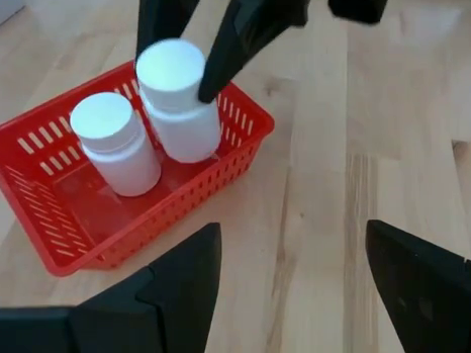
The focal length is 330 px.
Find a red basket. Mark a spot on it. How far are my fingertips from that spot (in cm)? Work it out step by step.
Where the fingertips would meet: pixel (292, 231), depth ≈ 11.0 cm
Red basket: pixel (228, 161), depth ≈ 20.7 cm
Forward = object depth − fingertip depth = 20.7 − 11.0 = 9.7 cm
Right of the fingertips ≈ -3.1 cm
Down from the fingertips ≈ -2.7 cm
Distance = √(forward² + right² + down²) = √(9.7² + (-3.1)² + (-2.7)²) = 10.5 cm
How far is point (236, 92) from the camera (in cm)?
22.8
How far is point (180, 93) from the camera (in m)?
0.163
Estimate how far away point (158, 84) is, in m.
0.161
